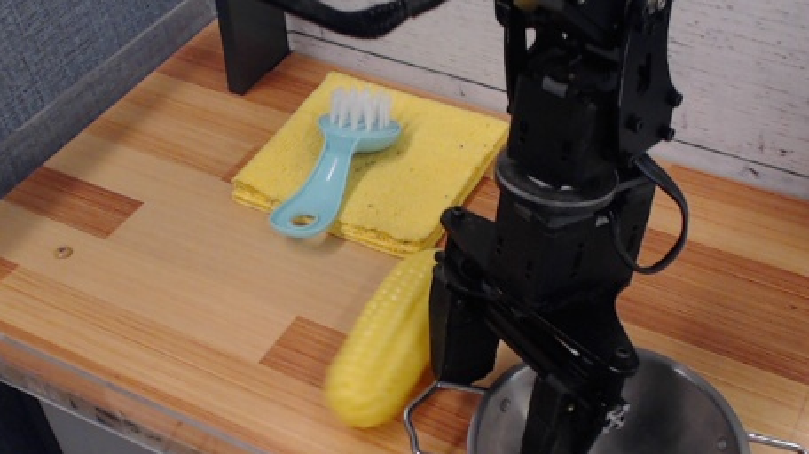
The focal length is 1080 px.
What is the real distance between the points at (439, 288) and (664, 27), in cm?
13.3
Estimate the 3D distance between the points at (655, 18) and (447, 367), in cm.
16.5
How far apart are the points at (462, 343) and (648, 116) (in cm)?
12.3
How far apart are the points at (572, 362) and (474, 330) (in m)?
0.065
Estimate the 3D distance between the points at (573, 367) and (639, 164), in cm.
7.1
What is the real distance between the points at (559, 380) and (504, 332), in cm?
4.0
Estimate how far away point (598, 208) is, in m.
0.347
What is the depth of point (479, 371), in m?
0.427
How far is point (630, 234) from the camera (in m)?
0.364
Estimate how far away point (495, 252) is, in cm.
36.6
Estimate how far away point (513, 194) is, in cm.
33.5
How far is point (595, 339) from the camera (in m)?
0.346
